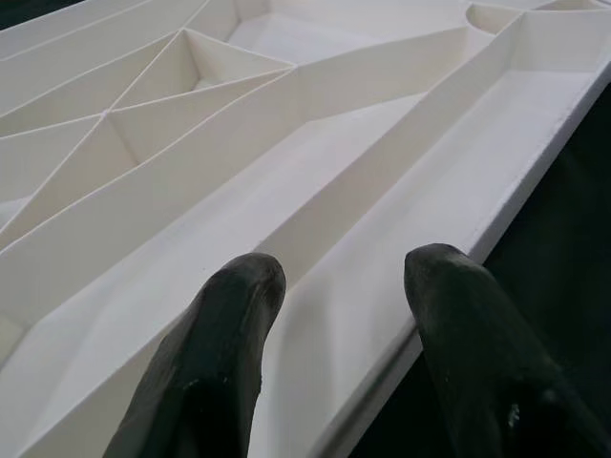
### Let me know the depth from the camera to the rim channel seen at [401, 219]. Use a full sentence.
Measured from the camera, the rim channel seen at [401, 219] is 15.6 cm away.

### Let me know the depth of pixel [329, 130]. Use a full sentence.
Measured from the camera, pixel [329, 130] is 20.3 cm away.

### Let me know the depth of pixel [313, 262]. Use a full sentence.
Measured from the camera, pixel [313, 262] is 14.5 cm away.

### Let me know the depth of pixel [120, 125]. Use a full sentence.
Measured from the camera, pixel [120, 125] is 17.7 cm away.

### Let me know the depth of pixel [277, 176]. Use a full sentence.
Measured from the camera, pixel [277, 176] is 18.5 cm away.

